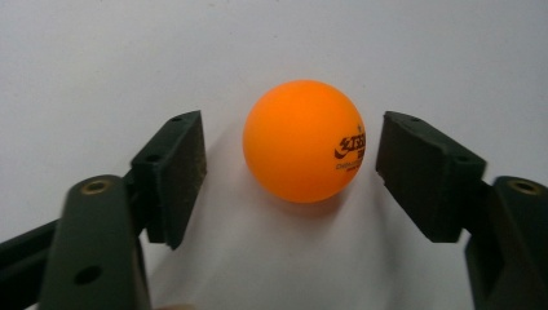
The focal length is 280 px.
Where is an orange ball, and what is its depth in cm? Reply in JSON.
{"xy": [305, 128], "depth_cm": 7.5}
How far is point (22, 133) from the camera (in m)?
0.11
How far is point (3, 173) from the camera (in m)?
0.10
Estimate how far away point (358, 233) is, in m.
0.10
